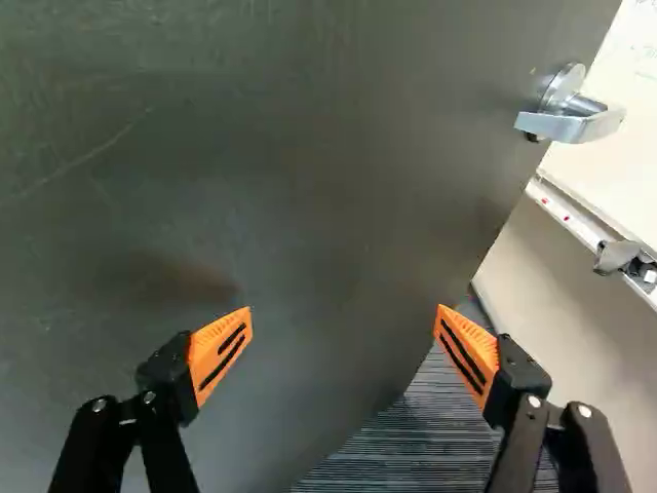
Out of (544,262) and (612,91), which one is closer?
(612,91)

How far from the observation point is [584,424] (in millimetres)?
88

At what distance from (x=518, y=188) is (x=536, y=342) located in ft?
3.072

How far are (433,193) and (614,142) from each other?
2.610 ft

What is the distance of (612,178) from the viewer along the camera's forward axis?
2.106 ft

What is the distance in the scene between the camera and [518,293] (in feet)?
3.663

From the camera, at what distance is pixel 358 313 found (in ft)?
1.079

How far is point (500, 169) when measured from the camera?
0.316 metres

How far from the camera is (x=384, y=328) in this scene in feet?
1.363

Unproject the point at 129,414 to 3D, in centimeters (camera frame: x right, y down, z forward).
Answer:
(-8.5, 6.5, 9.8)

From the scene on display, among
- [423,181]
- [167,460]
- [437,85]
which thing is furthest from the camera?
[423,181]

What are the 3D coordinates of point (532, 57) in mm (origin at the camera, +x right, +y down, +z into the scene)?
(182, -187, 222)

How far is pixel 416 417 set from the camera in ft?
2.985

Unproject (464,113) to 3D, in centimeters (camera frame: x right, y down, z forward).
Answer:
(11.2, -12.7, 21.4)

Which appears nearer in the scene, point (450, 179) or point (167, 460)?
point (167, 460)

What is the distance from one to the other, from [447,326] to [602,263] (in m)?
0.683

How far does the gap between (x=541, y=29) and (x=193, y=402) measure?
15.01 inches

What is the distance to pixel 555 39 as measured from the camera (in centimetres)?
22.6

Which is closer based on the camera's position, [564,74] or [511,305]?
[564,74]

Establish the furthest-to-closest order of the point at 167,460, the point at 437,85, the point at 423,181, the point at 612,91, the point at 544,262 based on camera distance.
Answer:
the point at 544,262 → the point at 612,91 → the point at 423,181 → the point at 437,85 → the point at 167,460

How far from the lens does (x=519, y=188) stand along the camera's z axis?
0.391 m

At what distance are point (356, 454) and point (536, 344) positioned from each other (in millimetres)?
839

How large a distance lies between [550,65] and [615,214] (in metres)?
0.657
